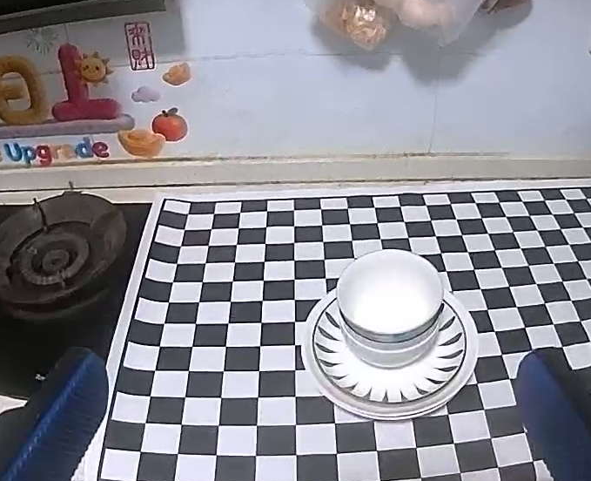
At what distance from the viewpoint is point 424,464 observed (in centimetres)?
54.7

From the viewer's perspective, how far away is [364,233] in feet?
2.79

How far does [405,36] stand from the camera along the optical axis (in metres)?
0.78

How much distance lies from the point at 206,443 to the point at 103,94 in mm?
614

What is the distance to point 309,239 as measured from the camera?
2.785ft

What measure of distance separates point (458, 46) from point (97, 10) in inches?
22.39

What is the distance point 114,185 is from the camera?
98.4 centimetres

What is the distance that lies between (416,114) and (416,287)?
15.87 inches

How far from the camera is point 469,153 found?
3.022 ft

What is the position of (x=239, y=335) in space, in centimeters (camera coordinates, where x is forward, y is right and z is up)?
(70.4, -7.4, -12.5)

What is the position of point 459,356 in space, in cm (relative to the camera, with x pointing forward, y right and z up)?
(60.5, 19.1, -13.9)

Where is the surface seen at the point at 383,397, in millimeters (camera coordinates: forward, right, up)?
(585, 98, -178)

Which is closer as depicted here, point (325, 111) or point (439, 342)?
point (439, 342)

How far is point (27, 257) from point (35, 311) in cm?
11.5

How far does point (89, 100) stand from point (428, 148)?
61.1 cm

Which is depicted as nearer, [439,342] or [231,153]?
[439,342]

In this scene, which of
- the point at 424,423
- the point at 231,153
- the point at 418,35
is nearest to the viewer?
the point at 424,423

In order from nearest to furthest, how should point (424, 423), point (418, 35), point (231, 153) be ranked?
point (424, 423), point (418, 35), point (231, 153)

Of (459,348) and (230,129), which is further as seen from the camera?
(230,129)

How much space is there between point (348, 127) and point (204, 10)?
312 mm

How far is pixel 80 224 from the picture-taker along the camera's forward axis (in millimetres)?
848

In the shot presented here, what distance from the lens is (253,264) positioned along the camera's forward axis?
80.7 centimetres

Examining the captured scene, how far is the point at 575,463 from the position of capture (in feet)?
0.30
